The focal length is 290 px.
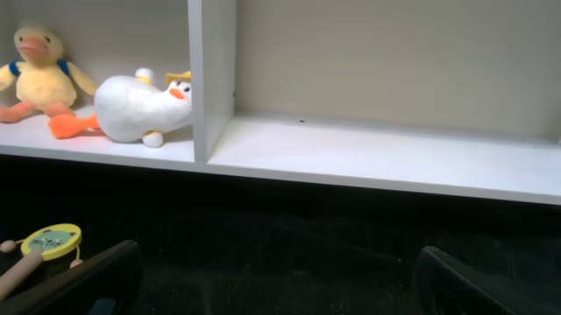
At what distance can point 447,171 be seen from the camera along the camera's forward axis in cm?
33.9

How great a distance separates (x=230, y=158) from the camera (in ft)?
1.07

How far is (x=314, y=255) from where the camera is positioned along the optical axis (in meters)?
0.33

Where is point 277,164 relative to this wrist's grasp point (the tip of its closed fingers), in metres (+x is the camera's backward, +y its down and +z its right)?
(-0.221, -0.025, -0.002)

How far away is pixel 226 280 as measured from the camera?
0.29 meters

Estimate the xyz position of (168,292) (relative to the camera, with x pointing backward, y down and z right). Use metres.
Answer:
(-0.270, 0.125, -0.104)

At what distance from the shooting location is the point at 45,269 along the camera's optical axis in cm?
27.6

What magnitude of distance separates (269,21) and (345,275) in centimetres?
35.2

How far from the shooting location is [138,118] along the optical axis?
32.2cm

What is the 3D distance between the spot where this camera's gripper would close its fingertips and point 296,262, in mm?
230

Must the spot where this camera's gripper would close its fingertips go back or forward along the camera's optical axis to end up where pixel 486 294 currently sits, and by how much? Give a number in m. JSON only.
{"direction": "back", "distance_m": 0.033}

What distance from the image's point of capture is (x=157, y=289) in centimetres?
27.2

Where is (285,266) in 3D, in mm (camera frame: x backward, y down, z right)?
(-307, 114, 7)

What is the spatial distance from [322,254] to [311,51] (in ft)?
0.95

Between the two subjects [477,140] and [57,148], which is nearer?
[57,148]

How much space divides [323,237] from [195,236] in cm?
15.3

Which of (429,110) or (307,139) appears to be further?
(429,110)

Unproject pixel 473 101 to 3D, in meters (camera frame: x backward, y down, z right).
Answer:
(-0.453, -0.093, 0.310)

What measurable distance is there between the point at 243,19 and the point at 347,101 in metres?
0.20

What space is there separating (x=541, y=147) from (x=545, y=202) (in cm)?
17.8

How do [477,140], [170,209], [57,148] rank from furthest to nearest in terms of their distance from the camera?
1. [477,140]
2. [170,209]
3. [57,148]

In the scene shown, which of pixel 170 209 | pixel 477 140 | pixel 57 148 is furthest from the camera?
pixel 477 140

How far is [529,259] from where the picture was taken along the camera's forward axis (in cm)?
34.0

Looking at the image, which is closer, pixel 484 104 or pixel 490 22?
pixel 490 22

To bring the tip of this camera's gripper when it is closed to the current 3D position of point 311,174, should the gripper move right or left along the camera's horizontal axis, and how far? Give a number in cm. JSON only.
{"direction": "right", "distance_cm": 3.5}

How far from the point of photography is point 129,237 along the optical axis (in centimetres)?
33.0

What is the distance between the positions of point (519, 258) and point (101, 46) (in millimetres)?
621
